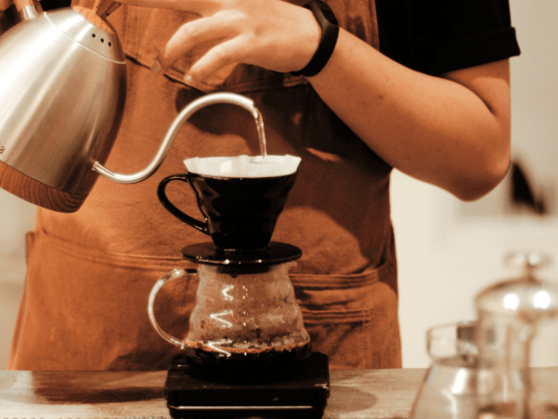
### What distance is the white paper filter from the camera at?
approx. 104.9 cm

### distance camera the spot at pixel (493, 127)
approx. 119.9 cm

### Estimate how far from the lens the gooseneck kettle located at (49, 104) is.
approx. 97.1 cm

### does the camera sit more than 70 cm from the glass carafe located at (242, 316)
yes

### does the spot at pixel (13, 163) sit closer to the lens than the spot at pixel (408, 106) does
yes

